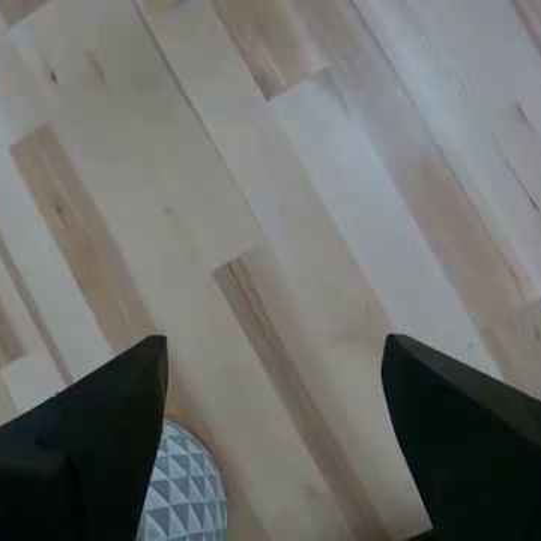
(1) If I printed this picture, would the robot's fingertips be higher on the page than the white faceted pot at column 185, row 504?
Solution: Yes
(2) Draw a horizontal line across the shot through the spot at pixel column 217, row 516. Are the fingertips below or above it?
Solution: Above
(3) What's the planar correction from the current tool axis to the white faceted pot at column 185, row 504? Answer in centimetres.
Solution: Left 3.6 centimetres, down 15.1 centimetres
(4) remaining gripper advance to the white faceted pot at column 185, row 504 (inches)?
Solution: 4.1 inches
